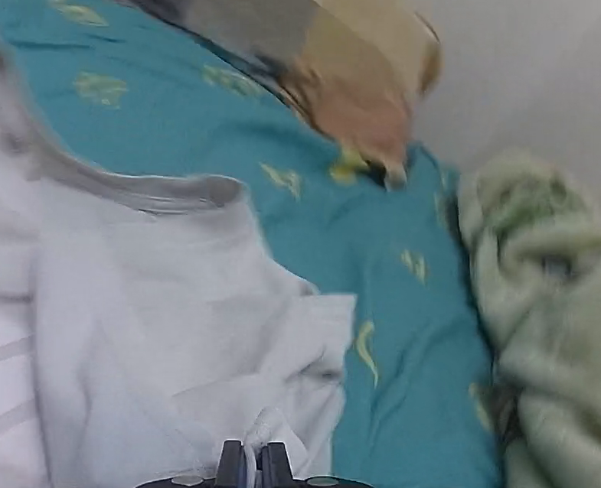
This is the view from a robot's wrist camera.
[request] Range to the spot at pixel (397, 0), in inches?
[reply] About 35 inches
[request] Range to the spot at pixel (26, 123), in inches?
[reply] About 11 inches
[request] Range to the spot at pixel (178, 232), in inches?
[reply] About 12 inches
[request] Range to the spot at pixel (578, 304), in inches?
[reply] About 20 inches
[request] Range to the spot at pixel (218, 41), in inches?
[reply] About 27 inches
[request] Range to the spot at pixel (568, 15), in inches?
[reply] About 44 inches
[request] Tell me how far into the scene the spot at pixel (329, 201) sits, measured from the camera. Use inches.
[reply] About 21 inches
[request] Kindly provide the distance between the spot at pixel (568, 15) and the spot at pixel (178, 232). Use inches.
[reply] About 47 inches
